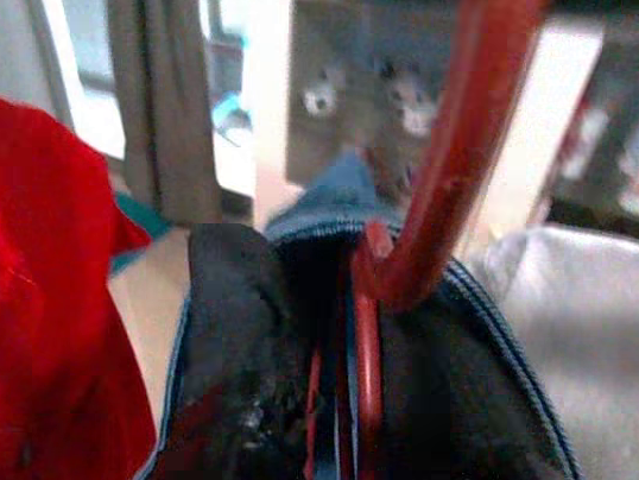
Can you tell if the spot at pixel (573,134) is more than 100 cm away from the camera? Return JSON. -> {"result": false}
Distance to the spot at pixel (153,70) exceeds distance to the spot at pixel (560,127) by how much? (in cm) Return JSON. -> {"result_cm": 59.4}
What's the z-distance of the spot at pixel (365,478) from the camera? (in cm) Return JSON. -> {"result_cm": 6.2}
